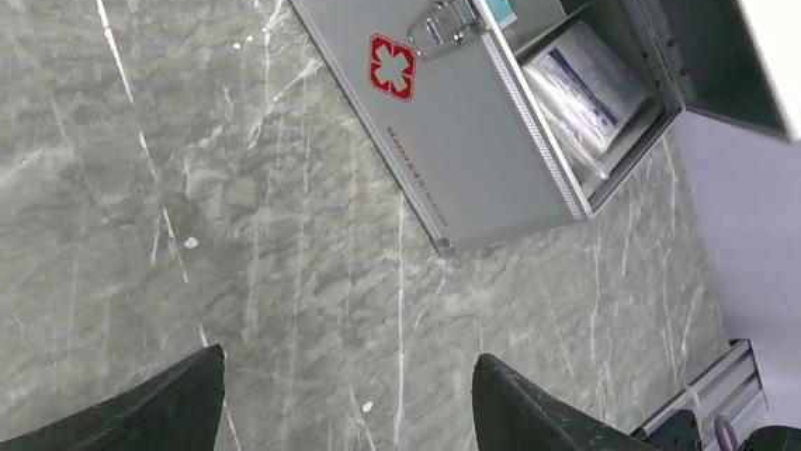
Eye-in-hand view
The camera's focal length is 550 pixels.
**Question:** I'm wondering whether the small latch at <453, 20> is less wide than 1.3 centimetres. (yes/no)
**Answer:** no

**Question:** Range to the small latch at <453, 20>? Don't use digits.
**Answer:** twenty-seven centimetres

